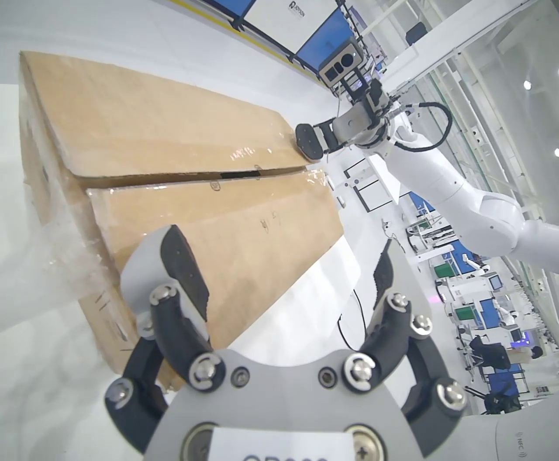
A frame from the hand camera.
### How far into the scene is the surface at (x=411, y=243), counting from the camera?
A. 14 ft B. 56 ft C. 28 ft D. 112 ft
A. 14 ft

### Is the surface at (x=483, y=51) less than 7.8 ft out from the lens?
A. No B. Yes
A. No

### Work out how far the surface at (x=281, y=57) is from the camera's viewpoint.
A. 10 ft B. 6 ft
A. 10 ft

